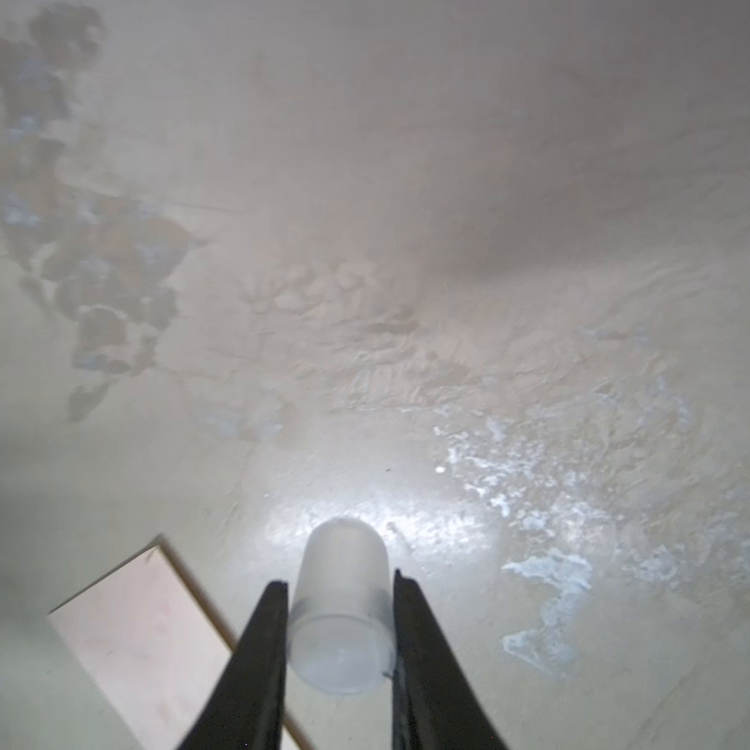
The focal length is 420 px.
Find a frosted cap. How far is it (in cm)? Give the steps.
Location: (342, 647)
Endpoints: (341, 615), (341, 695)
Span in the image = 695 - 615 = 80 px
True span ≈ 1.7 cm
Depth = focal length · true span / span in the image = 420 · 1.7 / 80 = 8.9 cm
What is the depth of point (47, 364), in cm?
21.6
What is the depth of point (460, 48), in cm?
14.3
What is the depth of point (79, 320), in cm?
20.5
